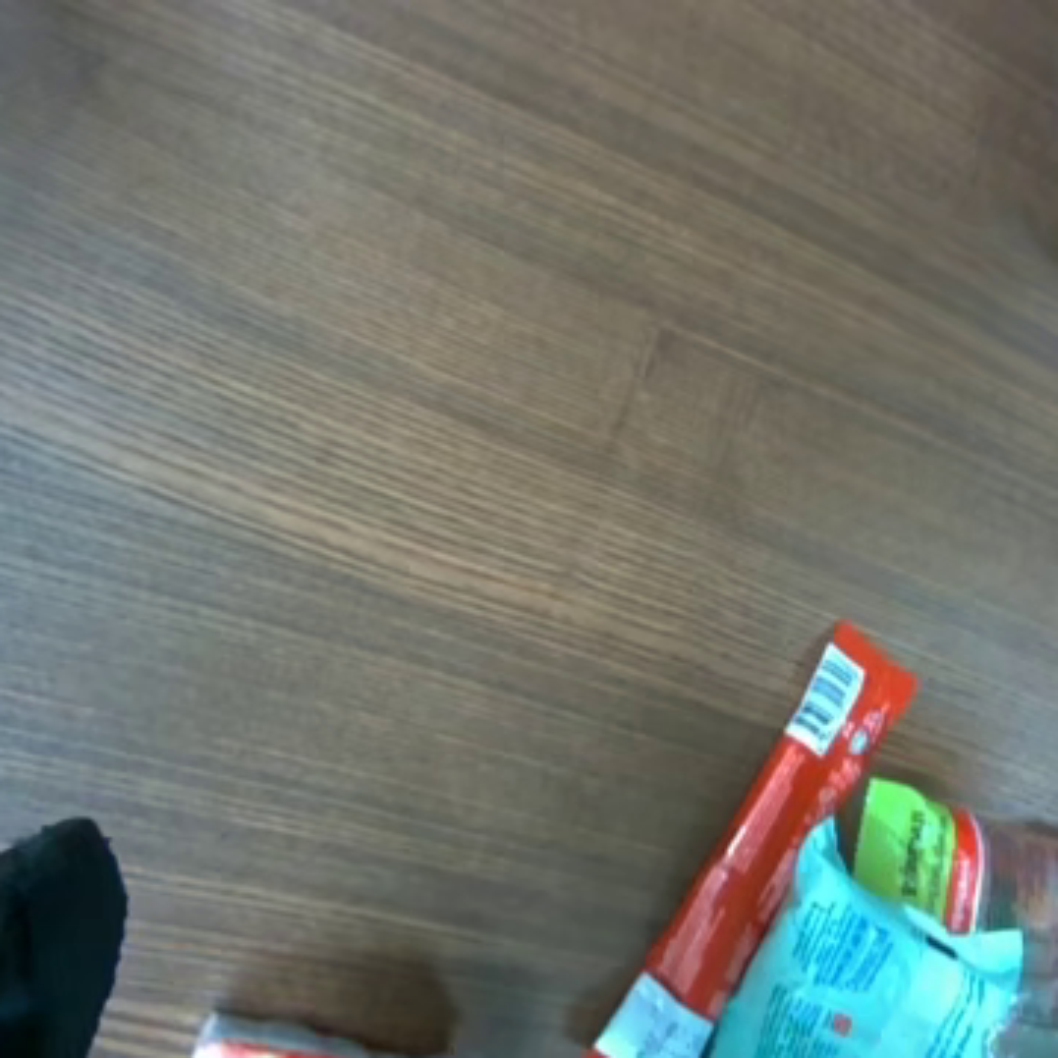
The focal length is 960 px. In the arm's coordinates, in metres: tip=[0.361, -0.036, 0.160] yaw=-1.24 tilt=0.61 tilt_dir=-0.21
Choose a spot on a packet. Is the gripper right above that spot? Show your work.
Packet: pixel (856, 694)
Where the gripper would land: (377, 691)
Gap right in the picture ~ 0.150 m
Gap up in the picture ~ -0.005 m
Picture right, in the arm's axes = (cos(yaw), sin(yaw)) = (cos(-1.24), sin(-1.24)) = (0.325, -0.946)
Picture up, in the arm's axes = (-sin(yaw), cos(yaw)) = (0.946, 0.325)
Move = gap right * picture right + gap up * picture up = 0.150 * (0.325, -0.946) + (-0.005) * (0.946, 0.325) = (0.044, -0.144) m
New position = tip + move = (0.361, -0.036) + (0.044, -0.144) = (0.405, -0.180) m
Distance to move = sqrt(0.044**2 + (-0.144)**2) = 0.151 m
Lined up (within 0.02 m)? 0.151 >= 0.02, so no
